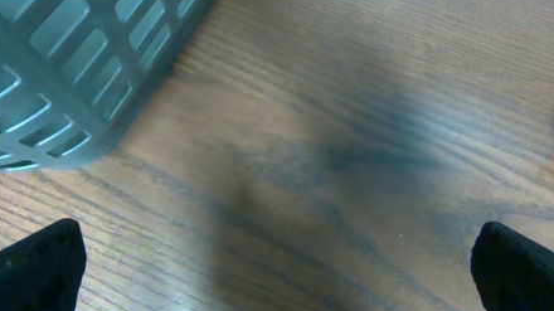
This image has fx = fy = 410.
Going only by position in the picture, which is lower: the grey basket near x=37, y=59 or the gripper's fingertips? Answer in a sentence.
In the picture, the gripper's fingertips appear lower than the grey basket near x=37, y=59.
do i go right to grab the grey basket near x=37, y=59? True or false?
false
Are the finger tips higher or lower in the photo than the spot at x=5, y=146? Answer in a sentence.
The finger tips are lower in the photo.
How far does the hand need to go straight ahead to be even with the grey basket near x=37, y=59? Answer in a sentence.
In the pointing direction, the distance still to close between the jaws and the grey basket near x=37, y=59 is 5.1 cm.
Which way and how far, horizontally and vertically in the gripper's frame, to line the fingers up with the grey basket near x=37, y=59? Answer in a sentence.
To line the gripper up with the grey basket near x=37, y=59 in its own frame, it should move 7.5 cm to the left and 2.7 cm up.
